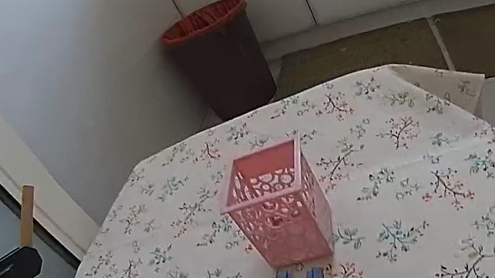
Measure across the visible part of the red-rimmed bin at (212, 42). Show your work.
Real size ≈ 21.8 cm
Edge pixels: (185, 74), (259, 46)
Size in pixels = sqrt((259 - 185)^2 + (74 - 46)^2) = 79 px
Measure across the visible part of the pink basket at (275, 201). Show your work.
Real size ≈ 11.8 cm
Edge pixels: (253, 152), (297, 262)
Size in pixels = sqrt((297 - 253)^2 + (262 - 152)^2) = 118 px
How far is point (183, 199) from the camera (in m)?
0.562
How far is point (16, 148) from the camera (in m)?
0.497
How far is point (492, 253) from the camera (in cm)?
33.7
